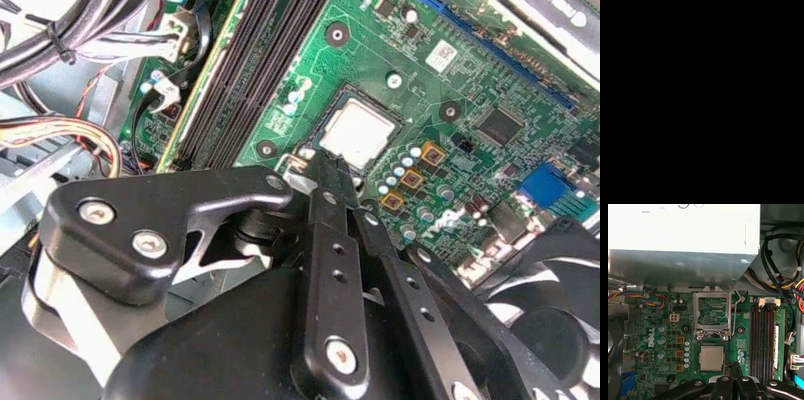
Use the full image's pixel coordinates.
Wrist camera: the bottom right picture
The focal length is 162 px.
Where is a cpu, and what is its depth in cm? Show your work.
Position in the image: (711, 358)
Endpoints: (699, 358), (724, 358)
Apparent size = 724 − 699 = 25 px
Physical size ≈ 3.4 cm
Distance from the camera = focal length × physical size ÷ apparent size = 162 × 3.4 ÷ 25 = 22.0 cm
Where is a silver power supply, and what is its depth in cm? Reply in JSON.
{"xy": [673, 237], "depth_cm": 8.5}
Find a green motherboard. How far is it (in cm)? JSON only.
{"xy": [653, 327], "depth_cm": 22.3}
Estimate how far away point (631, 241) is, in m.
0.084
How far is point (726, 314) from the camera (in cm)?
21.4
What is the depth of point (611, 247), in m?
0.084
